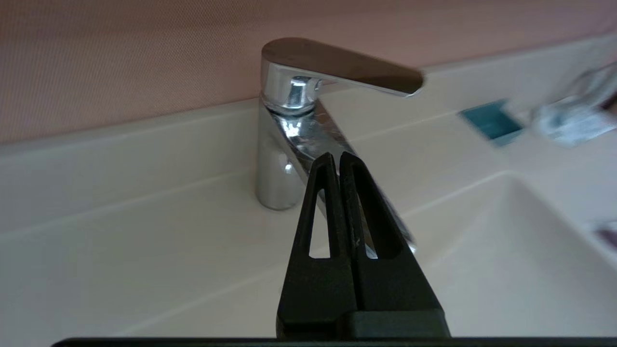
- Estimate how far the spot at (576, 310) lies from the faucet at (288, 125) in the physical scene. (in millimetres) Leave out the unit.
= 385
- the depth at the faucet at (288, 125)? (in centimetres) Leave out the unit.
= 23.0
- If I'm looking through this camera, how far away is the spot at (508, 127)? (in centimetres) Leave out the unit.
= 49.9
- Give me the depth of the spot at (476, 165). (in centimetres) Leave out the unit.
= 38.7
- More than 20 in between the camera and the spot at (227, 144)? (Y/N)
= N
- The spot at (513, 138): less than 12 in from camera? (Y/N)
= N
